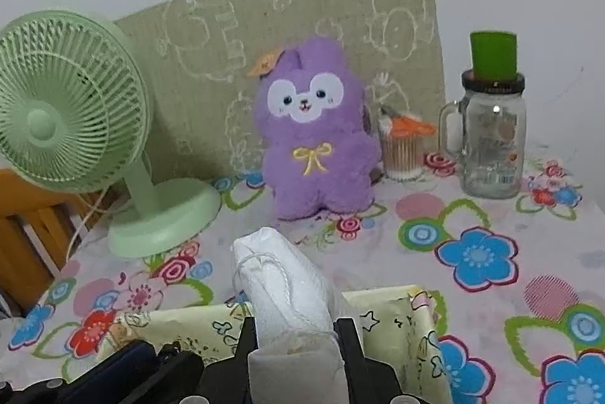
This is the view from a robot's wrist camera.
> Which is the shorter object by length in real life, the purple plush or the green lid?
green lid
> The purple plush: which way does the green lid have to move to get there, right or left?
left
